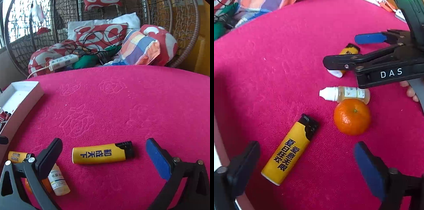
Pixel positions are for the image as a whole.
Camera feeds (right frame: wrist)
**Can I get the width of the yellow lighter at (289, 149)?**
approximately 1.0 inches

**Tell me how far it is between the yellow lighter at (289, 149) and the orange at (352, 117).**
approximately 2.7 inches

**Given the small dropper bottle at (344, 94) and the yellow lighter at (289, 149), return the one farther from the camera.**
the small dropper bottle

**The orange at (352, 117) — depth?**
approximately 5.1 inches

